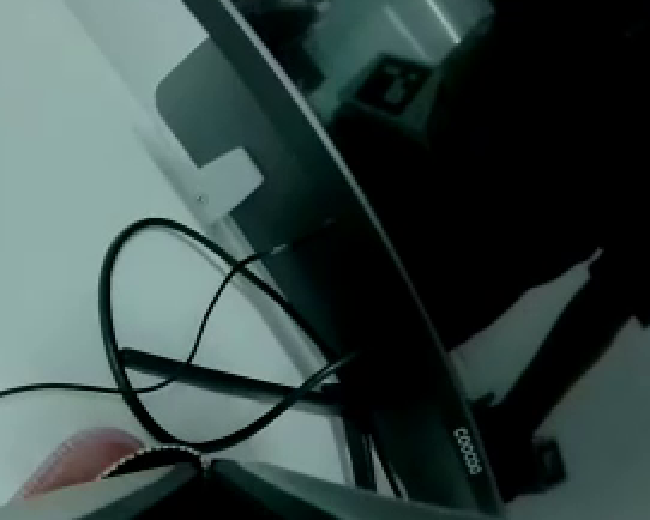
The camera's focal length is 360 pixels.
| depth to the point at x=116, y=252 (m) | 0.168 |
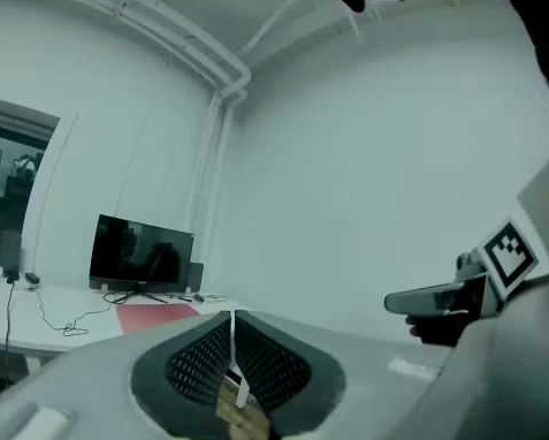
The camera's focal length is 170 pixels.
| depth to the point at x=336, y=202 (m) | 1.135 |
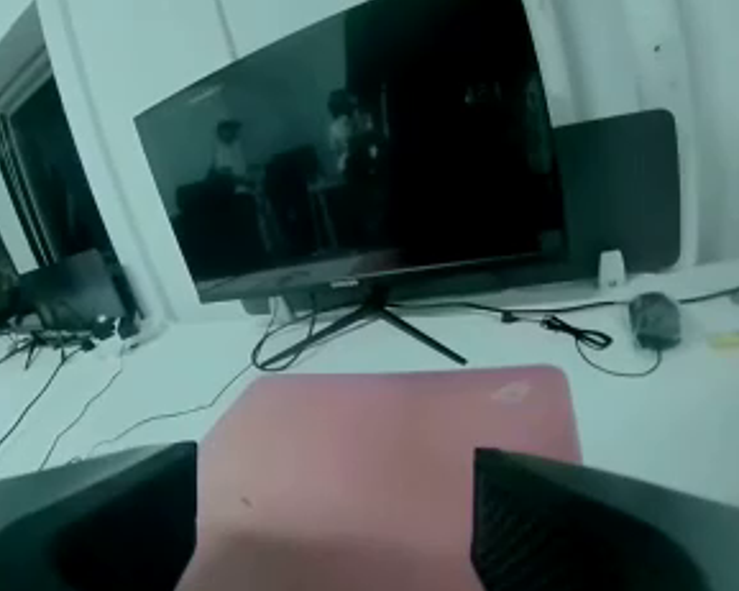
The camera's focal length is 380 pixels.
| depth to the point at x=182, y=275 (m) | 0.985 |
